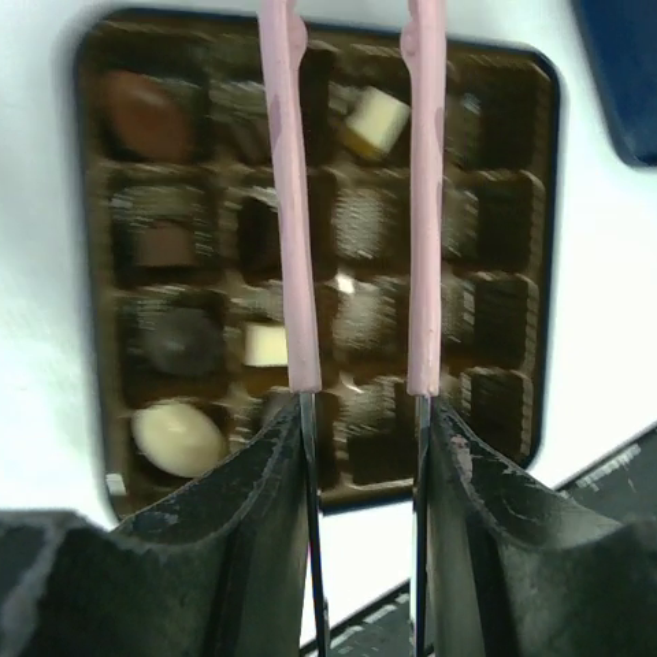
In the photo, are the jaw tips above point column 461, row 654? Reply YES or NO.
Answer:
YES.
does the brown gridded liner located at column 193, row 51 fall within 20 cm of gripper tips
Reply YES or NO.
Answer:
YES.
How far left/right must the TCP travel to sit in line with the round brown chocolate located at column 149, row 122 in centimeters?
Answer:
Left by 8.1 cm.
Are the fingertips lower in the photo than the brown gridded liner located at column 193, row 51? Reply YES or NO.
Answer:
YES.
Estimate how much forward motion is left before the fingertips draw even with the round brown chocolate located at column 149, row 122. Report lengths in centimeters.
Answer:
11.9 cm.
